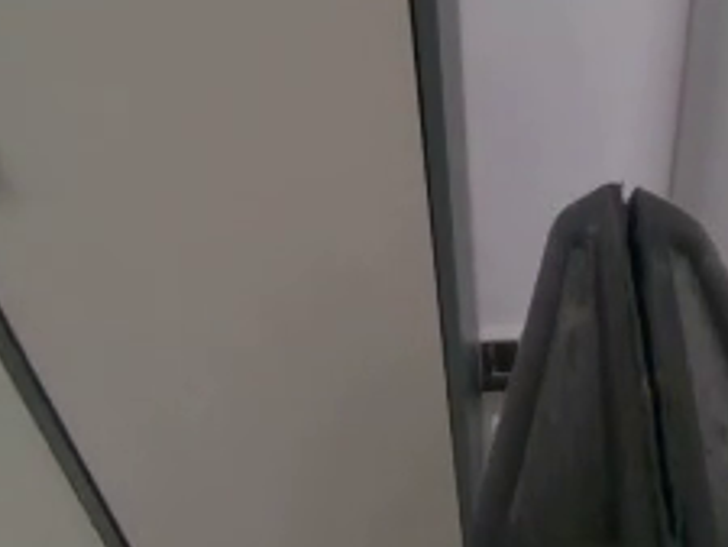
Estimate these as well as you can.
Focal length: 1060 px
**depth check: pixel (396, 490) beyond pixel (166, 105)? Answer in JSON.**
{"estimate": true}

**What is the distance between the camera and pixel (33, 76)? Use cm. Answer in JSON.**
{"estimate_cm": 46.5}

**Give the depth of pixel (435, 244) relative to the camera. Use cm. Answer in JSON.**
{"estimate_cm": 52.1}

**Which is nearer in depth, pixel (186, 341) or pixel (318, 124)? Answer in JSON.**
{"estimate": "pixel (318, 124)"}

**How far away does pixel (431, 189) sit from the point where this was shot? Use cm. Answer in JSON.**
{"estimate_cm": 49.5}

**Distance of pixel (435, 244) relative to pixel (318, 124)? Use cm. Answer in JSON.**
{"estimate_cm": 8.9}

